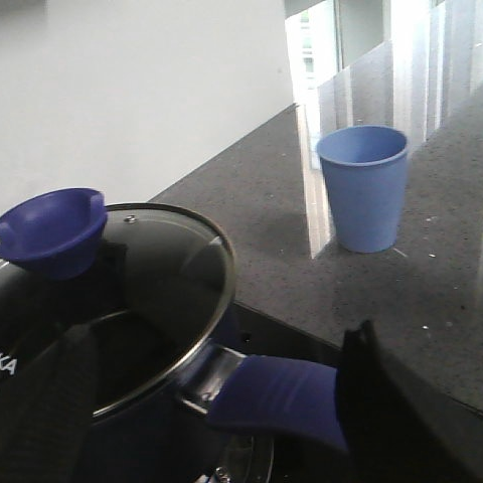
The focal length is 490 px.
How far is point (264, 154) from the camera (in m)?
0.713
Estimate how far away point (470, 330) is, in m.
0.395
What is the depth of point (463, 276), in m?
0.446
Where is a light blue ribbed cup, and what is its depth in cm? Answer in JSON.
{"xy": [367, 203], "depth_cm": 44.8}
